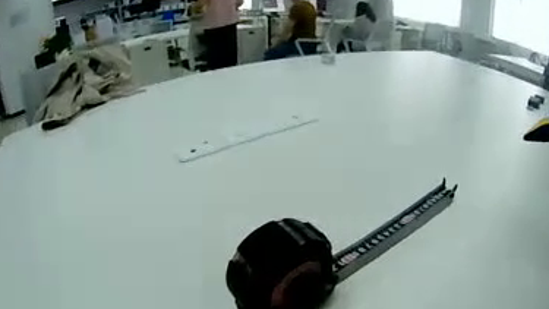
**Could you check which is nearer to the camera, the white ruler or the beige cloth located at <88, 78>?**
The white ruler.

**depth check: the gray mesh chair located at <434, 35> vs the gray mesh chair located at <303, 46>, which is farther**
The gray mesh chair located at <434, 35>.

